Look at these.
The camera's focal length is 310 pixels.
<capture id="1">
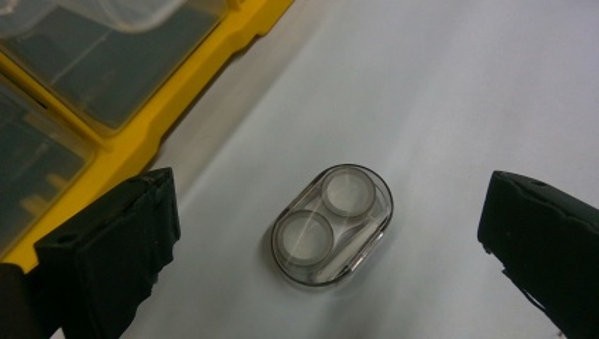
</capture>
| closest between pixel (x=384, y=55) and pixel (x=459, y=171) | Pixel (x=459, y=171) |
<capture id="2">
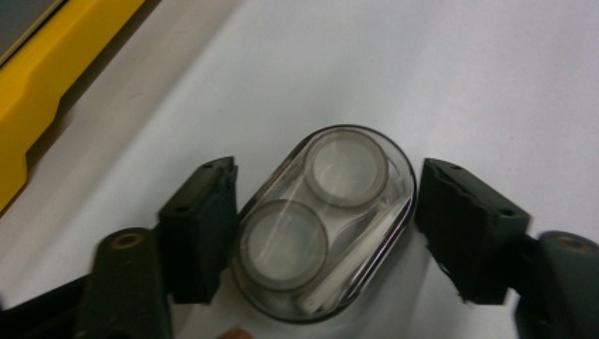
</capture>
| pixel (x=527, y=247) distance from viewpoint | 0.063 metres |
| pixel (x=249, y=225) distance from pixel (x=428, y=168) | 0.053 metres |
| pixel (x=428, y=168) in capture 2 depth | 0.085 metres |
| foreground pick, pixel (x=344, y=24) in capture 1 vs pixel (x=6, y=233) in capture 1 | Pixel (x=6, y=233) in capture 1 |
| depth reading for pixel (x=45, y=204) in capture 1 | 0.141 metres |
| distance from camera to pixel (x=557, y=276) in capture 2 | 0.052 metres |
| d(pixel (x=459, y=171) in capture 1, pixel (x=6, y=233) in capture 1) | 0.218 metres |
